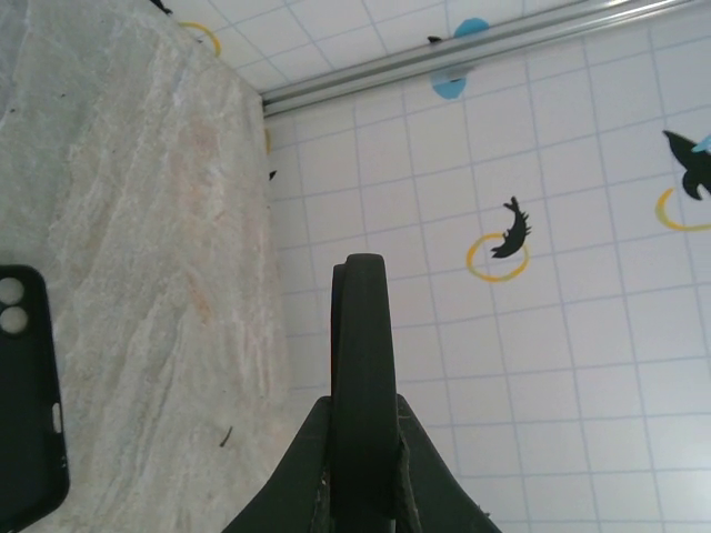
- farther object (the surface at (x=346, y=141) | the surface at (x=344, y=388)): The surface at (x=346, y=141).
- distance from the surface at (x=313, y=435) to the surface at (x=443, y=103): 624 millimeters.
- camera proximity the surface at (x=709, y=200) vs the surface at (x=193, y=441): The surface at (x=193, y=441).
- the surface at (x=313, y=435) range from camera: 73 millimeters.
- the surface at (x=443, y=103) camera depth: 622 millimeters.
